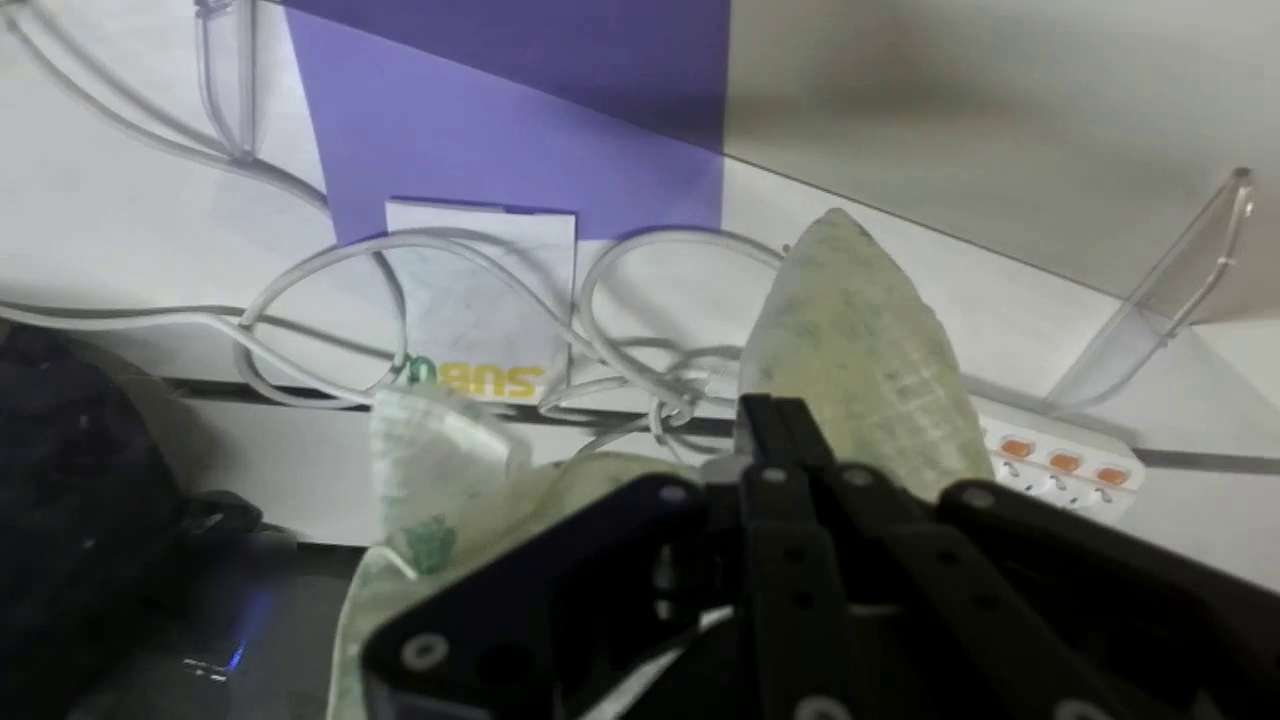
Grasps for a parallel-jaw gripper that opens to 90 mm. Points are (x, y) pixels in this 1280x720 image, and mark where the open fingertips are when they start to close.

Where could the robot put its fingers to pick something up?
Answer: [[165, 158], [171, 115]]

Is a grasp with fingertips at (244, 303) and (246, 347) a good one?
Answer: Yes

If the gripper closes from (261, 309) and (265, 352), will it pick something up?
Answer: Yes

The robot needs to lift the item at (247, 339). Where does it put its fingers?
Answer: [[236, 350], [248, 297]]

